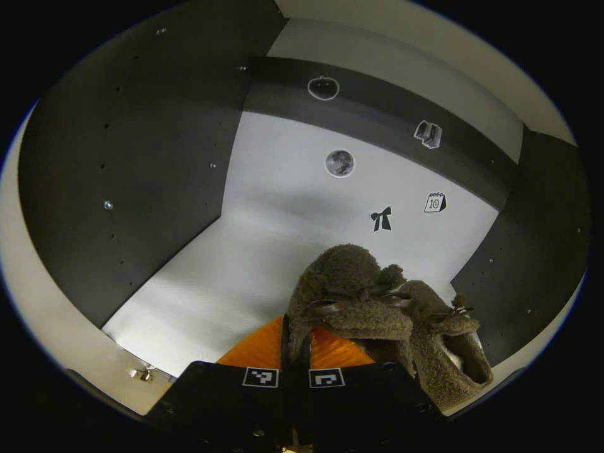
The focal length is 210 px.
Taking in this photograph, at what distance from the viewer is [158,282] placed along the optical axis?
0.169 m

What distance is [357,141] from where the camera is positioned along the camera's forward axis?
0.232 m

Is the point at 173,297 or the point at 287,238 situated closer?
the point at 173,297

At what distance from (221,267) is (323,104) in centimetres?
26.1

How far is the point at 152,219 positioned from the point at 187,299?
0.096 metres

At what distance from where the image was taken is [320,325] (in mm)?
117

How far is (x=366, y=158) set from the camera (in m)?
0.242

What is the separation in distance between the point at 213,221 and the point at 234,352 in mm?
260

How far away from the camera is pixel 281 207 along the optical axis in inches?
11.85

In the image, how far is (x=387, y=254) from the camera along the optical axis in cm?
32.1

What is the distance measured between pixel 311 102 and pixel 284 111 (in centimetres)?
3.7

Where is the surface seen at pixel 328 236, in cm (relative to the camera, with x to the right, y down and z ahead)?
(4.2, 1.9, 31.8)

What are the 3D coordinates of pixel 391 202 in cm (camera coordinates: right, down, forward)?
(13.1, -4.0, 27.1)

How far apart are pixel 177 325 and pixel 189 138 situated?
0.203 meters

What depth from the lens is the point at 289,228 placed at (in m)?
0.319

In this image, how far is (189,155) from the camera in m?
0.175

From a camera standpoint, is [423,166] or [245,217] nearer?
[423,166]

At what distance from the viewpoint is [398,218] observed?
0.929 feet

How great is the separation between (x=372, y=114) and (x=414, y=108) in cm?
6.4

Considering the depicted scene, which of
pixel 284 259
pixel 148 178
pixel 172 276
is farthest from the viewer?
pixel 284 259

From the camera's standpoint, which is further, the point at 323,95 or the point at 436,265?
the point at 436,265

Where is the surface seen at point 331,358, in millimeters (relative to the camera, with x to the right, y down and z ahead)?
(15, 77, 81)

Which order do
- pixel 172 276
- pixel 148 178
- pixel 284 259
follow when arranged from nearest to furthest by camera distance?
1. pixel 148 178
2. pixel 172 276
3. pixel 284 259
